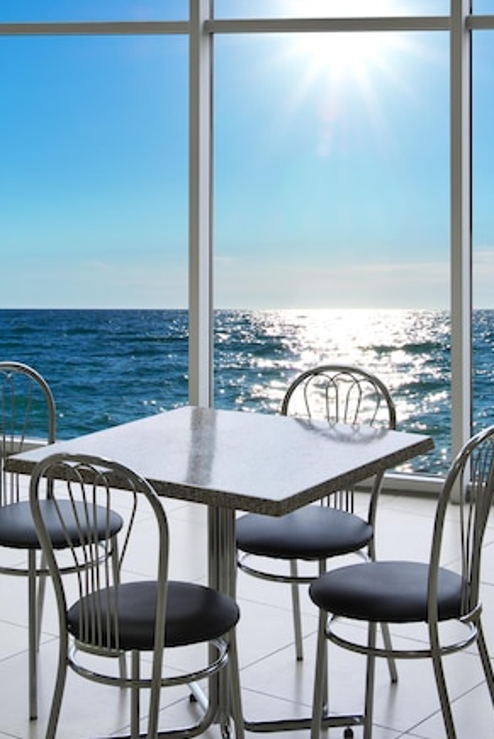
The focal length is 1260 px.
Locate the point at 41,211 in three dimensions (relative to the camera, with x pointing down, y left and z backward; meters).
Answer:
(-2.33, 3.03, -18.52)

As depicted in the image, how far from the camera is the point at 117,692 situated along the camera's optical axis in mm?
3164

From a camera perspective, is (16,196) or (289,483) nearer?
(289,483)

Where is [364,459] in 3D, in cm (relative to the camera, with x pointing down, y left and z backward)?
(21, -27, -288)

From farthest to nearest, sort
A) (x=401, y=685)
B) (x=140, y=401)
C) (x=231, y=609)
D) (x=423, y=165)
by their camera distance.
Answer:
1. (x=140, y=401)
2. (x=423, y=165)
3. (x=401, y=685)
4. (x=231, y=609)

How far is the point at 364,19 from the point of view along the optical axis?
207 inches

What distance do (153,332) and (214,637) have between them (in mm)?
19175

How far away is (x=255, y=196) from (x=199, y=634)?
14403 mm

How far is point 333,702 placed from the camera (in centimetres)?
312

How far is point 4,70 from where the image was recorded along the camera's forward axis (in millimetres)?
17625

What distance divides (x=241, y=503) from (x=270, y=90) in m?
14.4

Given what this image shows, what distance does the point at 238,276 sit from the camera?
598 inches

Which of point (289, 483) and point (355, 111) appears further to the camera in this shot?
point (355, 111)

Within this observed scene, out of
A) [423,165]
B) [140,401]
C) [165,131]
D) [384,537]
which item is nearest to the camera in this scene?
[384,537]

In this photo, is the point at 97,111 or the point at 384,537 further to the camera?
the point at 97,111

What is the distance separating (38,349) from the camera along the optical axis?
64.7ft

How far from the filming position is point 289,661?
3.39 meters

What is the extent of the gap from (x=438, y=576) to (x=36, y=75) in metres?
16.6

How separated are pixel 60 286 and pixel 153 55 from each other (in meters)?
3.98

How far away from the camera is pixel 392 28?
5207 mm

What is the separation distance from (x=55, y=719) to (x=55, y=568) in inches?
12.4

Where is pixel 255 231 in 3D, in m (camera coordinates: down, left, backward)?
(-1.79, -0.11, -16.34)

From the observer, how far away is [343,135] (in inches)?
650
